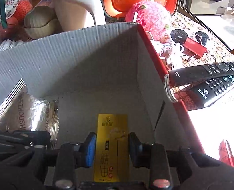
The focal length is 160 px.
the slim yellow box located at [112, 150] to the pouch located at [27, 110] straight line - 4.2 inches.
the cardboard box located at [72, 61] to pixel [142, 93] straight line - 4.4 inches.
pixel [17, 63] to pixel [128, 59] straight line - 6.4 inches.
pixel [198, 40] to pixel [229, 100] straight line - 6.1 inches.
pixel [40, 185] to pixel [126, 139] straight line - 3.7 inches.
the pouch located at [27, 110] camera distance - 6.6 inches.
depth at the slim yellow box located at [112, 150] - 5.1 inches.
